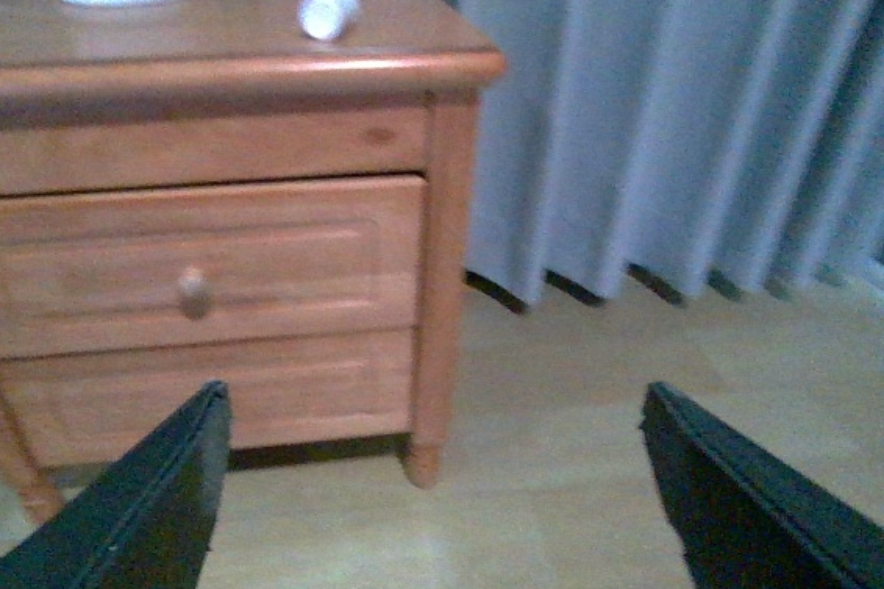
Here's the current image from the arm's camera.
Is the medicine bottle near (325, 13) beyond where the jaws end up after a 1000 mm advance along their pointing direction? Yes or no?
no
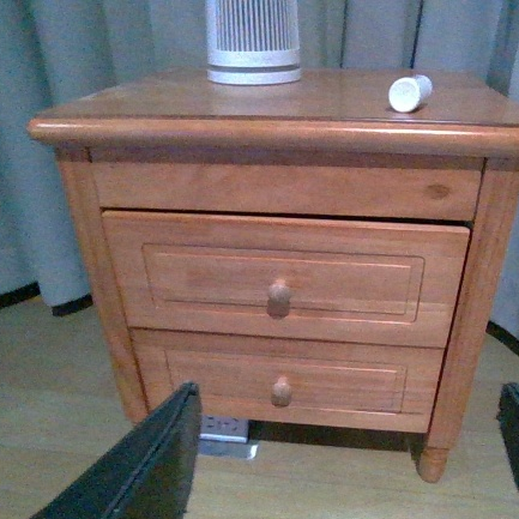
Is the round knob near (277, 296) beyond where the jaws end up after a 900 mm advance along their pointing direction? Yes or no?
no
